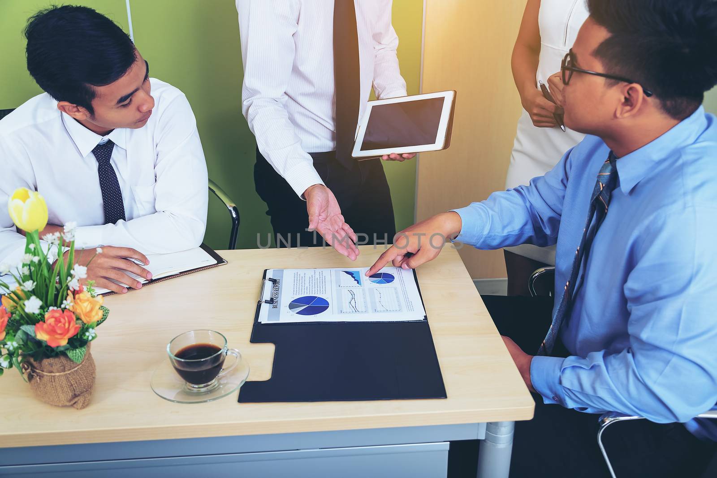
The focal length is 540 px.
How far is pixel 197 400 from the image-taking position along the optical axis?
37.7 inches

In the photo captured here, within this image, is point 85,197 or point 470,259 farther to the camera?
point 470,259

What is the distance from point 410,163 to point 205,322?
1.86 m

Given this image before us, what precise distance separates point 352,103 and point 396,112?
193 millimetres

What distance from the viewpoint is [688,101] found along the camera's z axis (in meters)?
1.04

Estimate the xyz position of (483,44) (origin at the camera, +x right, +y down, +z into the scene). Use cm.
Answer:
(59, -93, 255)

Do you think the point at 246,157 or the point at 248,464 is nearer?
the point at 248,464

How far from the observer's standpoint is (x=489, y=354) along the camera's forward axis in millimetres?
1078

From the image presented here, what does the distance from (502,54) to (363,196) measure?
112cm

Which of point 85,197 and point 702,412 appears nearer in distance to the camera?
point 702,412

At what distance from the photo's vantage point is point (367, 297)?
1268 mm

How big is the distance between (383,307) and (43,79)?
112cm

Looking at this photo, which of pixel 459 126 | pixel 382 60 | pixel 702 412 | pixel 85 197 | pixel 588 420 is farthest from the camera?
pixel 459 126

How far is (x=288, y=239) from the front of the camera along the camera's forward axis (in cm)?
202

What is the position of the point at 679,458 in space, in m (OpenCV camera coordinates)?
(0.65, 0.44, 1.09)

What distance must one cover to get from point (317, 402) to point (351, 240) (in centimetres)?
61

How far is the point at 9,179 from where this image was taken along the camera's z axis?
1.64 metres

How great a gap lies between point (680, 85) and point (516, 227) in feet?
1.94

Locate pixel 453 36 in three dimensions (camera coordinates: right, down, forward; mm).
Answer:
(449, -961, 2545)

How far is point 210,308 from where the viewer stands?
125 centimetres

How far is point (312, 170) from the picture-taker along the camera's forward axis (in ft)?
5.26

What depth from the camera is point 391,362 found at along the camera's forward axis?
1.05 m

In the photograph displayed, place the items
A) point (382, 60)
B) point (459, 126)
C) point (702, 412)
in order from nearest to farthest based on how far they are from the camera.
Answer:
point (702, 412)
point (382, 60)
point (459, 126)
